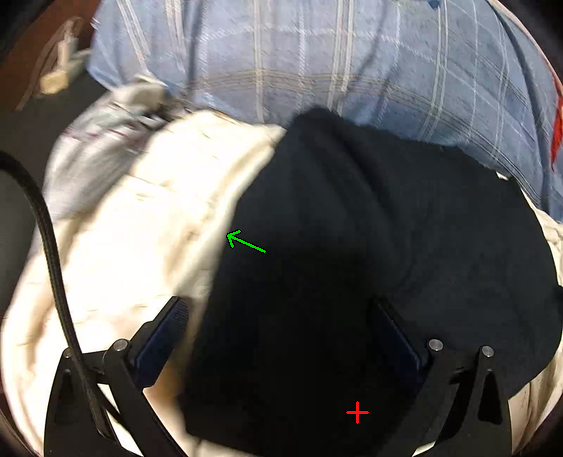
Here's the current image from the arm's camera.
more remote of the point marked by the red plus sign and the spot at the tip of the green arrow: the spot at the tip of the green arrow
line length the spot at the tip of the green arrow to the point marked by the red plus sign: 12.4 centimetres
